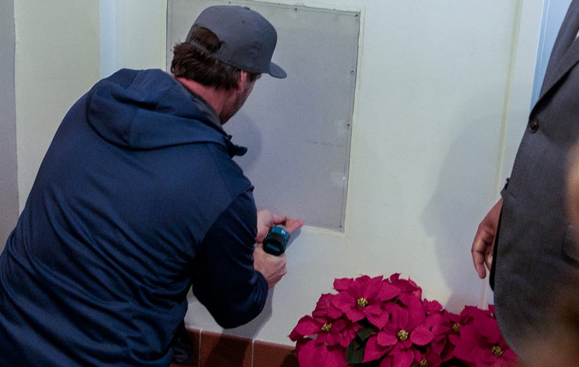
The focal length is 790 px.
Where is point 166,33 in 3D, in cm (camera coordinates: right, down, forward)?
(-33, -40, 207)

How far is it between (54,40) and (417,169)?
1.02m

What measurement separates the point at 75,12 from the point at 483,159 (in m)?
1.12

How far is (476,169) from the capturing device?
2012 mm

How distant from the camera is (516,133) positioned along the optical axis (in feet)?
6.35

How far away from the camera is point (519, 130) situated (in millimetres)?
1933

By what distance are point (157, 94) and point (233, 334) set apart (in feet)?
3.53

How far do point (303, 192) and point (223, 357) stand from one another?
1.96 feet

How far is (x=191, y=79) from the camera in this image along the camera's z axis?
1633 millimetres

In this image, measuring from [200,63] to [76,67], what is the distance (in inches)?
24.2

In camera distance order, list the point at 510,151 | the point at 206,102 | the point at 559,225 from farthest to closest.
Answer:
the point at 510,151 > the point at 206,102 > the point at 559,225

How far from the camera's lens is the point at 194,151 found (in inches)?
58.6

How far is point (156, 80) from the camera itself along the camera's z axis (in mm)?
1536

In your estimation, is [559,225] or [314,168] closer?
[559,225]

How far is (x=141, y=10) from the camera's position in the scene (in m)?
2.07

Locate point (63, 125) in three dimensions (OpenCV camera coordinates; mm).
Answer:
(-470, -121, 1640)

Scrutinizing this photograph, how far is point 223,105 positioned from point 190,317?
36.5 inches

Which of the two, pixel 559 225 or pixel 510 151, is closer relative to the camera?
pixel 559 225

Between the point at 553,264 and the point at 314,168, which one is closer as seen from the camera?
the point at 553,264

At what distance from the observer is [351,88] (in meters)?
2.02

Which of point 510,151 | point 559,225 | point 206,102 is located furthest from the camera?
point 510,151

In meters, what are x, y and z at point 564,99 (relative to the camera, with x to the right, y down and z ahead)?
(0.46, -0.14, 1.32)

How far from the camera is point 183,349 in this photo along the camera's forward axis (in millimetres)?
1893
